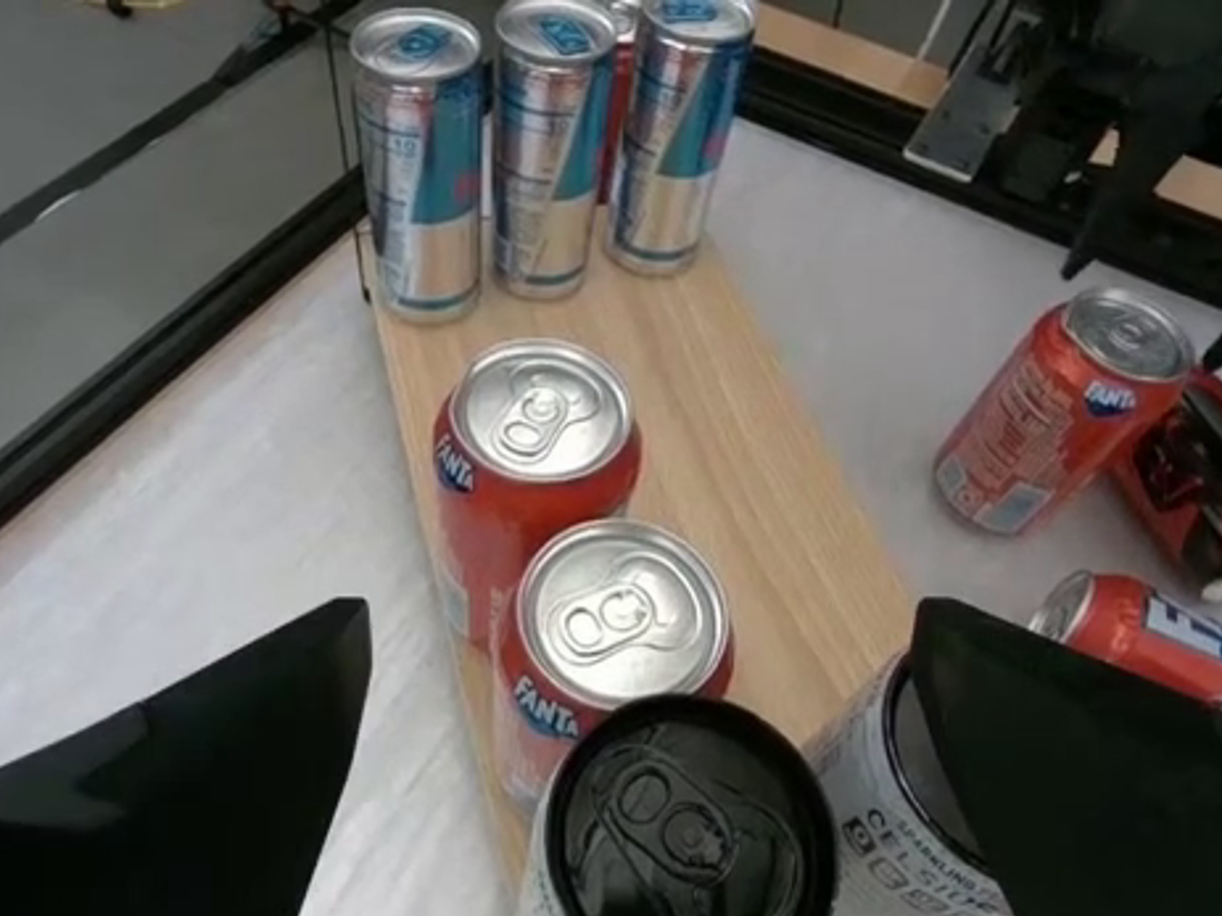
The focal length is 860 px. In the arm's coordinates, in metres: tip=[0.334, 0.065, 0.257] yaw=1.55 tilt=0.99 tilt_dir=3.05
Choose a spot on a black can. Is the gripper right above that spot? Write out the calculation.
Black can: pixel (682, 806)
Where the gripper would land: (578, 784)
Error right in the picture: about 0.020 m
Error up in the picture: about -0.004 m
Picture right, in the arm's axes = (cos(yaw), sin(yaw)) = (cos(1.55), sin(1.55)) = (0.021, 1.000)
Picture up, in the arm's axes = (-sin(yaw), cos(yaw)) = (-1.000, 0.021)
Move = error right * picture right + error up * picture up = 0.020 * (0.021, 1.000) + (-0.004) * (-1.000, 0.021) = (0.004, 0.020) m
New position = tip + move = (0.334, 0.065) + (0.004, 0.020) = (0.338, 0.085) m
Length of the move = sqrt(0.004^2 + 0.020^2) = 0.02040 m
Lined up (within 0.02 m)? 0.02040 >= 0.02, so no
